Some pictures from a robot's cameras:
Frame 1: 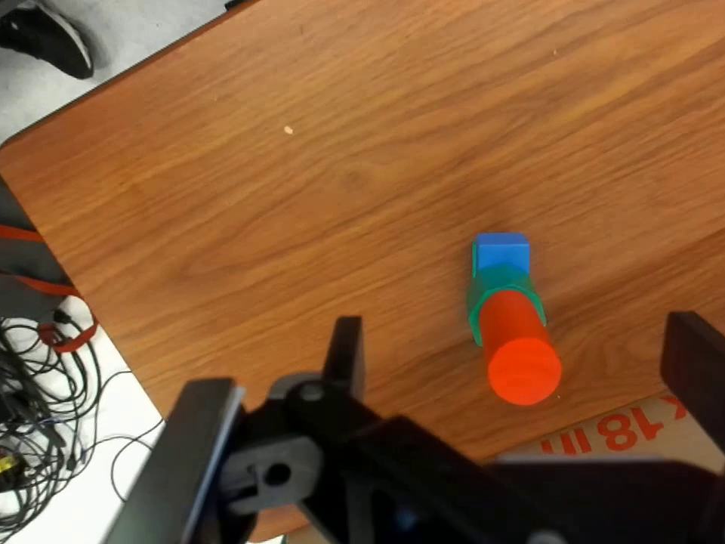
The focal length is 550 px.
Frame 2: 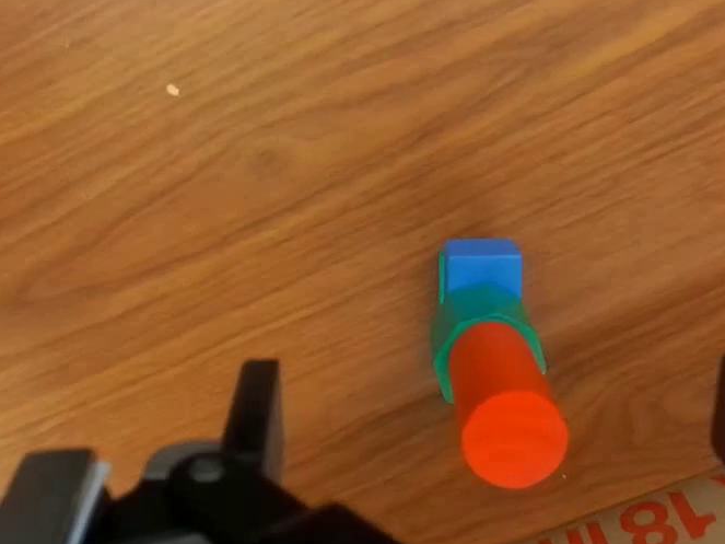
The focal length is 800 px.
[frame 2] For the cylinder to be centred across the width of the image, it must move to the left.
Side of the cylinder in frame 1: right.
